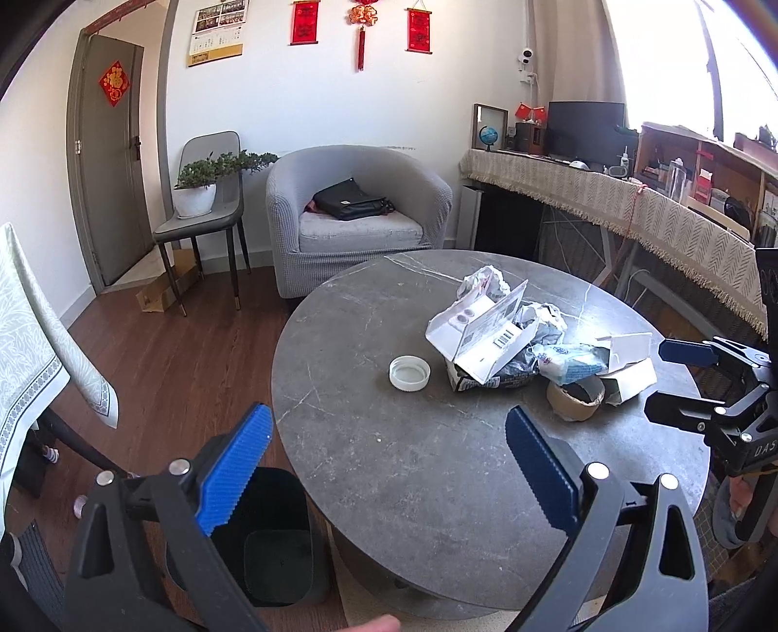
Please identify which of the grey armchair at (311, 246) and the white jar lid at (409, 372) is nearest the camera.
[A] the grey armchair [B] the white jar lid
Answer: [B]
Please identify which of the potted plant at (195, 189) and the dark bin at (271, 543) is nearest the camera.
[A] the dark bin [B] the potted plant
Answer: [A]
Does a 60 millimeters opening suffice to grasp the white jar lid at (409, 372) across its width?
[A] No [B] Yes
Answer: [B]
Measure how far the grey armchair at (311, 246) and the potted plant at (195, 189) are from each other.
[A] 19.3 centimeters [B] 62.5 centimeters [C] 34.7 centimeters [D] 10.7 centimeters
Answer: [B]
